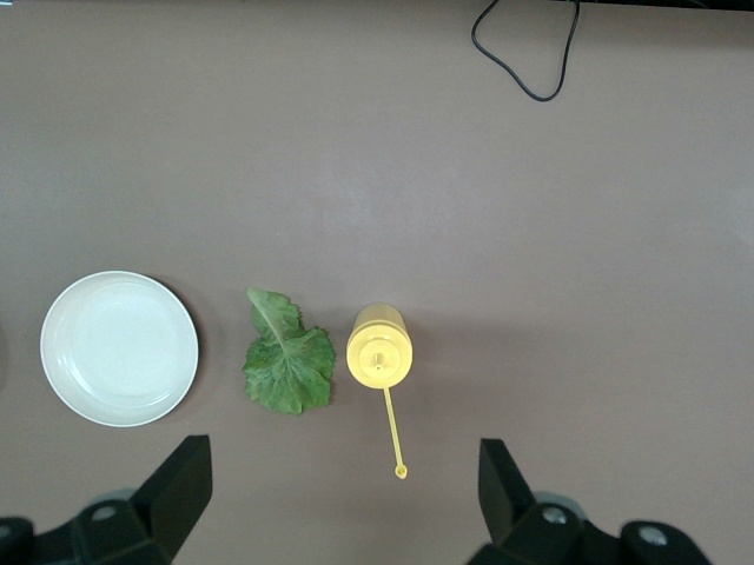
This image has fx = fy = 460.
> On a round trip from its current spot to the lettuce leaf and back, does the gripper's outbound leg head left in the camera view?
yes
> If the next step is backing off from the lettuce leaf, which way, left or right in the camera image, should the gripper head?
right
